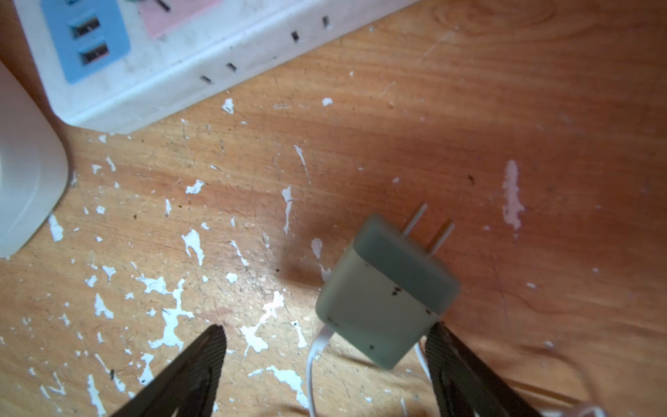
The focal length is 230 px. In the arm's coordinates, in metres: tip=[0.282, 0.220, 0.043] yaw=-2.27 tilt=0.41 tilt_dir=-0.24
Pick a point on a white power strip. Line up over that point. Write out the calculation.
White power strip: at (241, 38)
Where the gripper would land: (324, 330)
Gap right in the image ≈ -0.029 m
Gap up in the image ≈ 0.106 m
Image right, in the arm's axes = (cos(yaw), sin(yaw)) = (cos(-2.27), sin(-2.27)) = (-0.644, -0.765)
Image up, in the arm's axes = (-sin(yaw), cos(yaw)) = (0.765, -0.644)
Move = gap right × image right + gap up × image up = -0.029 × (-0.644, -0.765) + 0.106 × (0.765, -0.644) = (0.100, -0.046) m
Goal = tip + move = (0.282, 0.220) + (0.100, -0.046) = (0.382, 0.174) m
Length of the move = √(0.100² + (-0.046)²) = 0.110 m
Lined up before the move (within 0.02 m)? 0.110 ≥ 0.02, so no
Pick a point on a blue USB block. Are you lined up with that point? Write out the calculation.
Blue USB block: at (87, 26)
Where the gripper would land: (324, 330)
Gap right in the image ≈ -0.098 m
Gap up in the image ≈ 0.118 m
Image right, in the arm's axes = (cos(yaw), sin(yaw)) = (cos(-2.27), sin(-2.27)) = (-0.644, -0.765)
Image up, in the arm's axes = (-sin(yaw), cos(yaw)) = (0.765, -0.644)
Move = gap right × image right + gap up × image up = -0.098 × (-0.644, -0.765) + 0.118 × (0.765, -0.644) = (0.153, -0.001) m
Goal = tip + move = (0.282, 0.220) + (0.153, -0.001) = (0.435, 0.219) m
Length of the move = √(0.153² + (-0.001)²) = 0.153 m
Lined up (within 0.02 m)? 0.153 ≥ 0.02, so no
